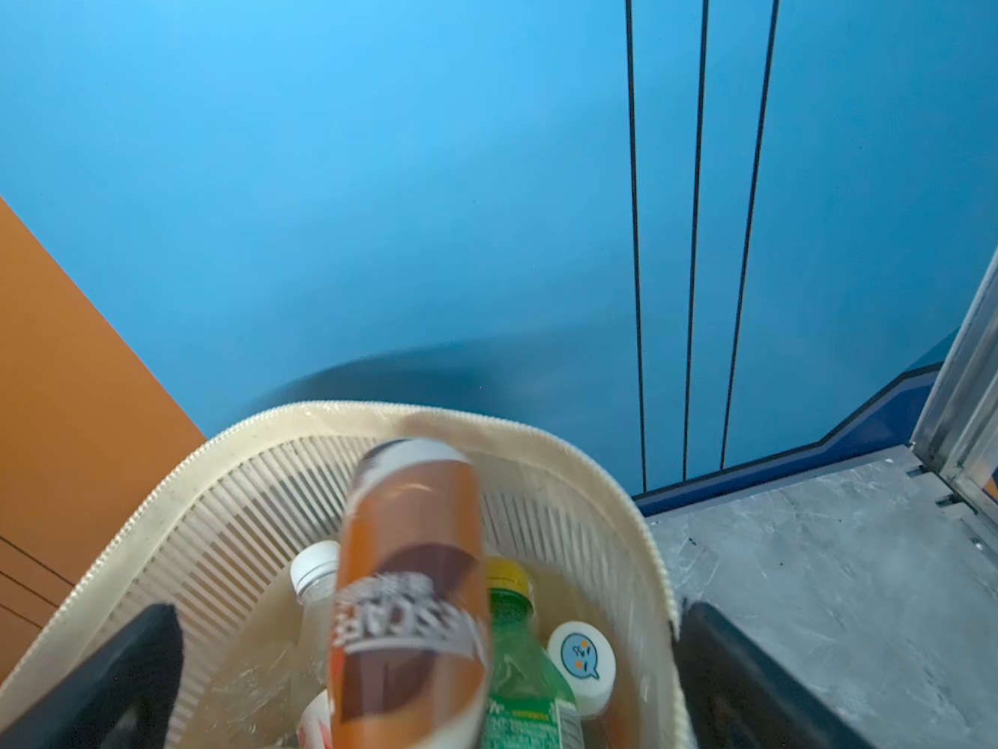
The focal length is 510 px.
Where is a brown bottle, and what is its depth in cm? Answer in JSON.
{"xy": [410, 646], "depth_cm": 15.6}
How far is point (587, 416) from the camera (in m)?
0.408
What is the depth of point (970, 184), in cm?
31.8
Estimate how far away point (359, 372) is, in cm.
35.1
